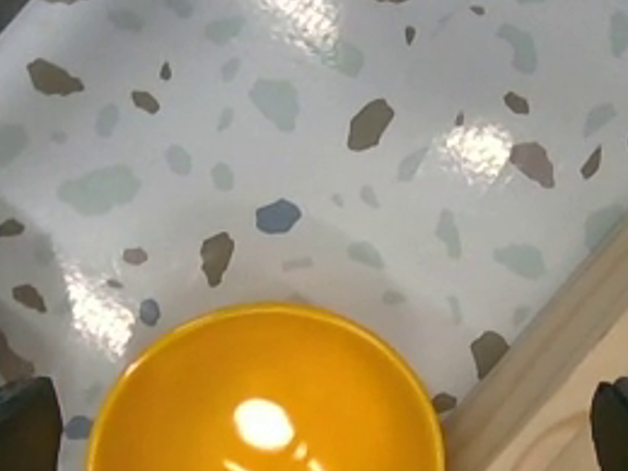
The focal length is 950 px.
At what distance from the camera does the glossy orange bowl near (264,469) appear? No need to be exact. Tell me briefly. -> The glossy orange bowl near (264,469) appears at a camera distance of 33 cm.
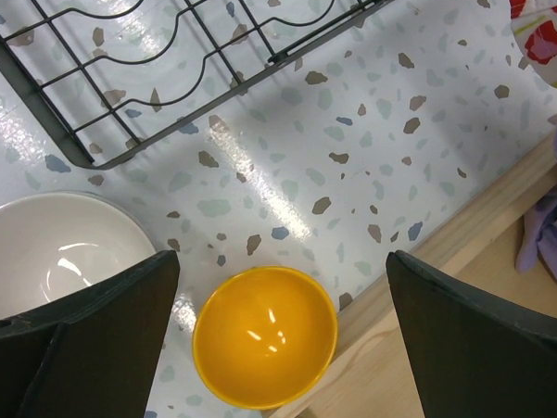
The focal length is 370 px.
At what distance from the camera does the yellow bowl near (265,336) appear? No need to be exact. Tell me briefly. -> The yellow bowl near (265,336) appears at a camera distance of 31 cm.
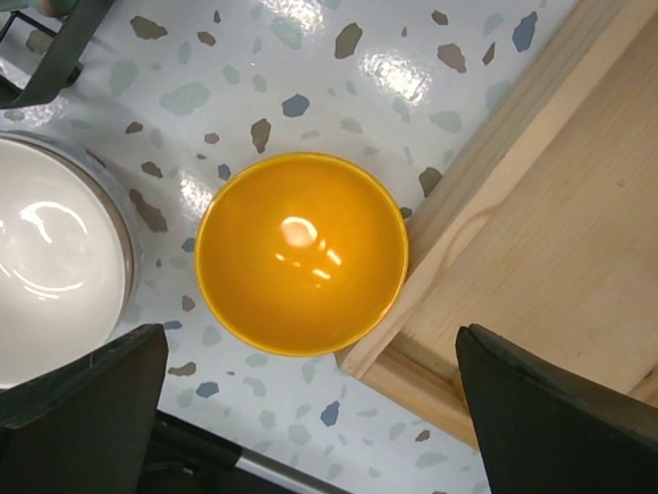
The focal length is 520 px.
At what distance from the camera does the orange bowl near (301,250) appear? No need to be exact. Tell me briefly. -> The orange bowl near (301,250) appears at a camera distance of 30 cm.
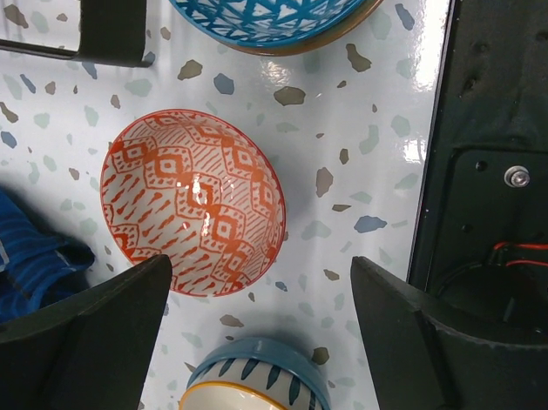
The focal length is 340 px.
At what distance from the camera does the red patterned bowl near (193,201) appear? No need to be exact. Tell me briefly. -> The red patterned bowl near (193,201) appears at a camera distance of 25 cm.
